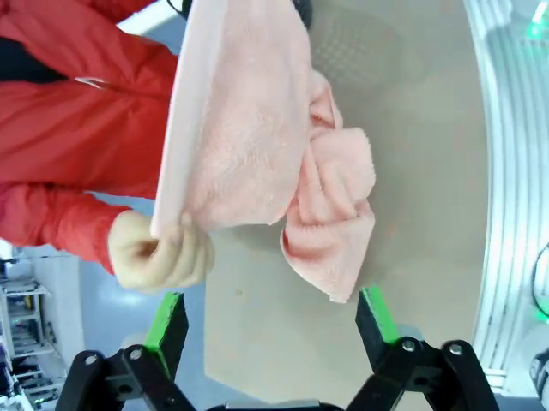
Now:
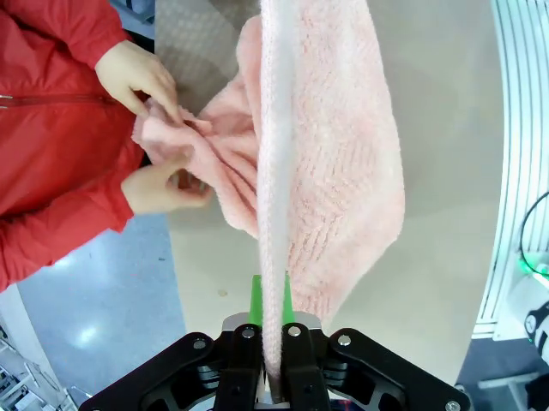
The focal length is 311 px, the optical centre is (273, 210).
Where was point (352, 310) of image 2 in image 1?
[342, 322]
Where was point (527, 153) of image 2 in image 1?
[536, 192]
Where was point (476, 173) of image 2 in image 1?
[460, 196]
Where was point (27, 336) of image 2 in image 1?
[75, 347]
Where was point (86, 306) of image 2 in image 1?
[139, 330]
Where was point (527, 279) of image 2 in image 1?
[540, 327]
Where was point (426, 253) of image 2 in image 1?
[412, 272]
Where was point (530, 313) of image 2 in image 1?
[535, 358]
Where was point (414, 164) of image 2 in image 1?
[401, 188]
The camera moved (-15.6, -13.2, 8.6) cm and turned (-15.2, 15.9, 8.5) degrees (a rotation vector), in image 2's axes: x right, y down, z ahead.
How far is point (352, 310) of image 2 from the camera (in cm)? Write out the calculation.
In image 1: (342, 322)
Lens distortion: too large to triangulate
Estimated depth ≈ 53.3 cm
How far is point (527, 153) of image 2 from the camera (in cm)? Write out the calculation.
In image 1: (536, 192)
Lens distortion: too large to triangulate
Estimated depth ≈ 50.0 cm
